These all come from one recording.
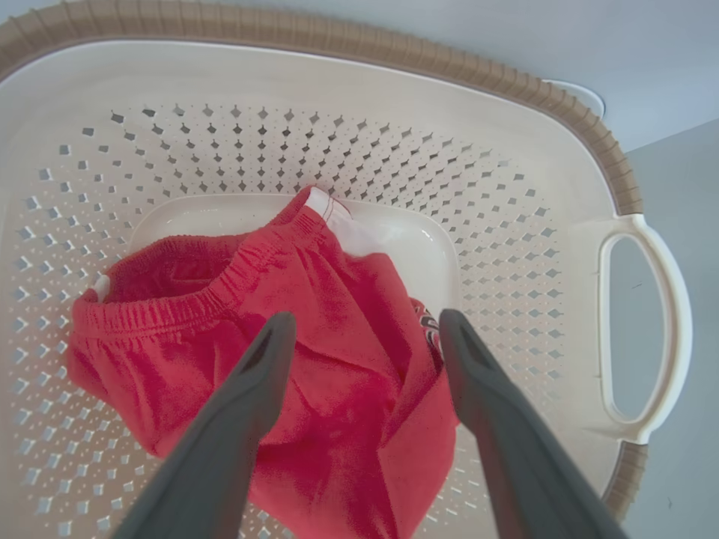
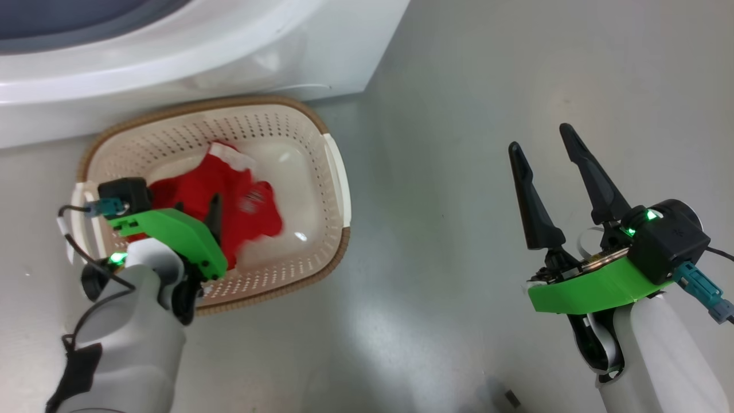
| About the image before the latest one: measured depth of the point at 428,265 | 25.6 cm |
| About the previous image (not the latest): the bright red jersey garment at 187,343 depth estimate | 13.9 cm |
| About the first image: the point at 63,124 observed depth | 15.3 cm |
